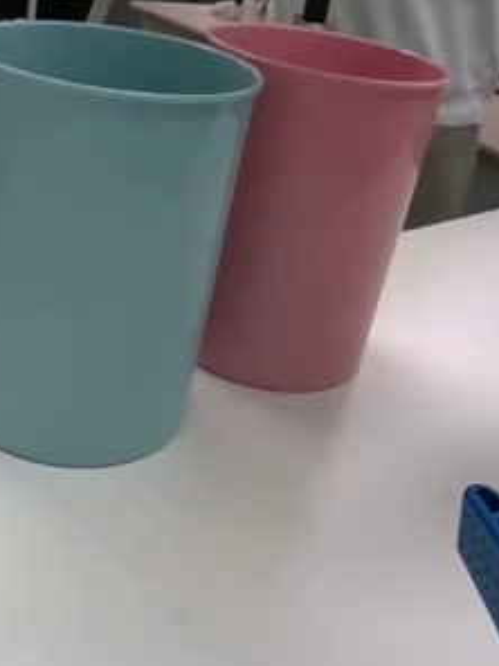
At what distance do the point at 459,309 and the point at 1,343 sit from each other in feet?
1.45

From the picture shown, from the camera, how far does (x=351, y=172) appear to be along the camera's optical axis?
1.617ft

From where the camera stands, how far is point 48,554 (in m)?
0.39

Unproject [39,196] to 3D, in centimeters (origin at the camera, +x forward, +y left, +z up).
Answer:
(37.5, 9.1, 5.9)

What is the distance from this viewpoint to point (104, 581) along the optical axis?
0.39m

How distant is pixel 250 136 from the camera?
486 mm

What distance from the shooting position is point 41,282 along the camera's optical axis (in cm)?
39.8

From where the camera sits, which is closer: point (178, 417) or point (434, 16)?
point (178, 417)

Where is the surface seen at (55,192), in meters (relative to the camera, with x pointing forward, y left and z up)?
(0.373, 0.084, 0.061)

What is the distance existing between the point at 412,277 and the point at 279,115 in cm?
35.0

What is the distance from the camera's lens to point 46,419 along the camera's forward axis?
43.5 cm

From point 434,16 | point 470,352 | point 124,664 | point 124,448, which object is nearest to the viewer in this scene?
point 124,664

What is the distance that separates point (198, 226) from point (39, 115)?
0.10 m

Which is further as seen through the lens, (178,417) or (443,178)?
(443,178)

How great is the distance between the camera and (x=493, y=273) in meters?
0.84

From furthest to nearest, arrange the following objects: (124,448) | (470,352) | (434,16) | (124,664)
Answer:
(434,16)
(470,352)
(124,448)
(124,664)

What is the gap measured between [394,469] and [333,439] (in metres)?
0.04

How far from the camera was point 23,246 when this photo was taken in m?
0.39

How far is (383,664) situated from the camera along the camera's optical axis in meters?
0.39

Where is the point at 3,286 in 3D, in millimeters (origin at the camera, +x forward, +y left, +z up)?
(405, 116, 22)

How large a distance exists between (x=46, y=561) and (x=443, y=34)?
1.10 m

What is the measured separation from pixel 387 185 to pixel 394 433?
0.492 ft

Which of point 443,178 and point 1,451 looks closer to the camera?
point 1,451
